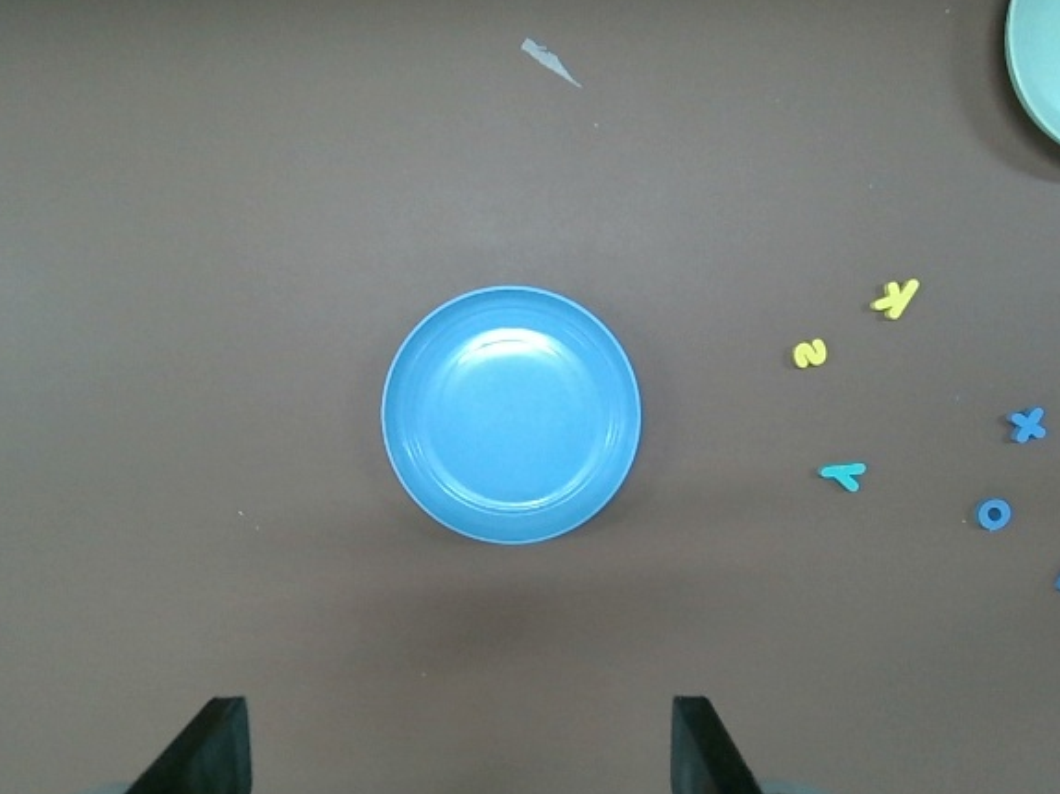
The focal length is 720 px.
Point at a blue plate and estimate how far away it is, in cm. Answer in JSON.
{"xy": [512, 416], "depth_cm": 56.4}
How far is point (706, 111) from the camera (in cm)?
53.8
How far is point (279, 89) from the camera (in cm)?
54.3
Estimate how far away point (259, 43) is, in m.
0.540
